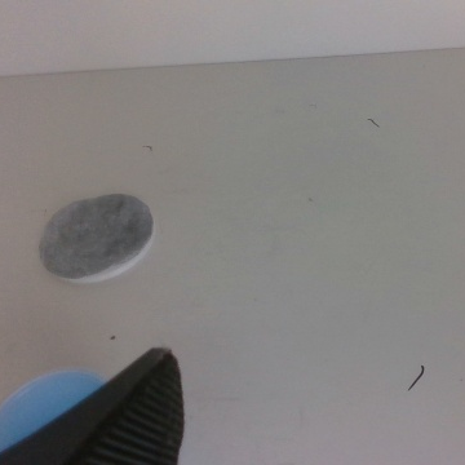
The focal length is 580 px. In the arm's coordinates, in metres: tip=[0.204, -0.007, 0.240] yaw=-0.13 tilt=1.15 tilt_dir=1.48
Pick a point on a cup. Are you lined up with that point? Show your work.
Cup: at (39, 411)
Where the gripper would land if lowered straight down: below the image
Offset right in the image ~ -0.166 m
Offset up in the image ~ 0.086 m
Image right, in the arm's axes = (cos(yaw), sin(yaw)) = (cos(-0.13), sin(-0.13)) = (0.992, -0.130)
Image up, in the arm's axes = (-sin(yaw), cos(yaw)) = (0.130, 0.992)
Move = offset right * image right + offset up * image up = -0.166 * (0.992, -0.130) + 0.086 * (0.130, 0.992) = (-0.153, 0.107) m
New position = tip + move = (0.204, -0.007) + (-0.153, 0.107) = (0.051, 0.100) m
Length of the move = sqrt((-0.153)**2 + 0.107**2) = 0.187 m
Lined up (within 0.02 m)? 0.187 >= 0.02, so no
